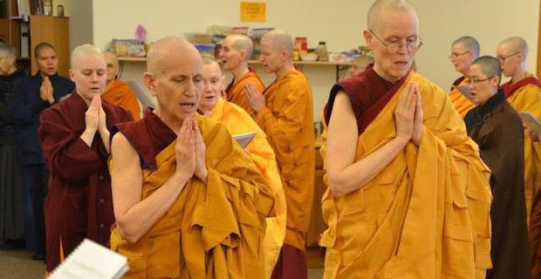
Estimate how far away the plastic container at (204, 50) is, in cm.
575.0
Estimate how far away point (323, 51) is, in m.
6.215
